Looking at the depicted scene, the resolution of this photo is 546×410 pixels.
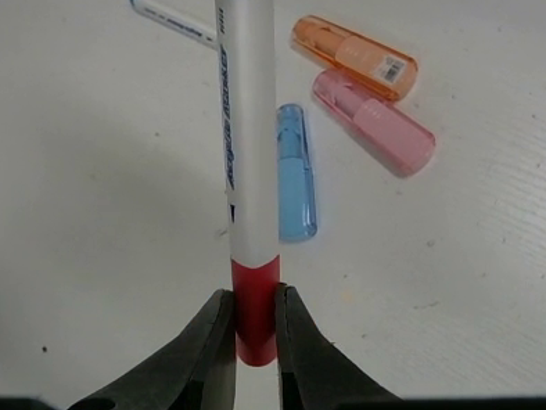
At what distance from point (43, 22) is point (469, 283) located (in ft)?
1.212

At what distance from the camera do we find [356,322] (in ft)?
1.012

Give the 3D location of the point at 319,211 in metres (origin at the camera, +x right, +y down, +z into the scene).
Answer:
(0.028, 0.004, 0.329)

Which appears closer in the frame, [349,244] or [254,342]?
[254,342]

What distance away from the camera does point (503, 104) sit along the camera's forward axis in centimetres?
30.8

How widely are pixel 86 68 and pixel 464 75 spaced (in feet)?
0.876

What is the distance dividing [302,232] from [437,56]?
131 millimetres

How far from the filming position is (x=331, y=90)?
33.3 centimetres

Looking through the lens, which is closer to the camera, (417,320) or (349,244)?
(417,320)

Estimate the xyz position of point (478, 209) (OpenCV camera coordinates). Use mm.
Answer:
(113, 3, 300)

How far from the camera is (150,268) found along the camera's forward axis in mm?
359

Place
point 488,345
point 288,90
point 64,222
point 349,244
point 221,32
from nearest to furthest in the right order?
point 221,32, point 488,345, point 349,244, point 288,90, point 64,222

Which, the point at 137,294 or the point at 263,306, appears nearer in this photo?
the point at 263,306

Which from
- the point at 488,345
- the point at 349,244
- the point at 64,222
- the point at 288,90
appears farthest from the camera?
the point at 64,222

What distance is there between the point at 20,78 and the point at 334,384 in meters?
0.425

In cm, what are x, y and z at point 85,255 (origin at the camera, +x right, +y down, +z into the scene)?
(-12.9, 3.5, 37.7)

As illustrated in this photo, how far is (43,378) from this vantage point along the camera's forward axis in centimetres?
36.8

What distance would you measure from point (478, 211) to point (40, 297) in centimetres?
29.5

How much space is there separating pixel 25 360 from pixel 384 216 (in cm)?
26.4

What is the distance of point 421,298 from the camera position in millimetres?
300

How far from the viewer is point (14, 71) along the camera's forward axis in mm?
435

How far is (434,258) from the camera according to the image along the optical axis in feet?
0.992

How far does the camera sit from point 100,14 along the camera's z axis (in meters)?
0.418
